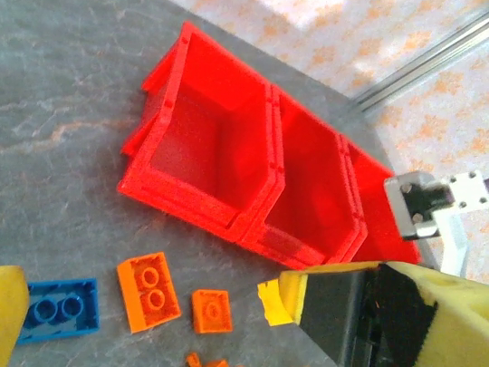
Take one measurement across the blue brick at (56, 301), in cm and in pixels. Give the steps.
Physical span ≈ 3.3 cm
Opposite edges: (55, 280), (58, 338)
Apparent span = √((58 − 55)² + (338 − 280)²) = 58 px
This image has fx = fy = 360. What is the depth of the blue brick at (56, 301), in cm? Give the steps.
Distance = focal length × physical span / apparent span = 360 × 3.3 / 58 = 20.5 cm
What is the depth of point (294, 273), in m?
0.252
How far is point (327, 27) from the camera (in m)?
0.645
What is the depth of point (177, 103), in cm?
40.6
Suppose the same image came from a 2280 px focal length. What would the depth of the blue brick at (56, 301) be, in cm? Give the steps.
Distance = focal length × physical span / apparent span = 2280 × 3.3 / 58 = 129.7 cm
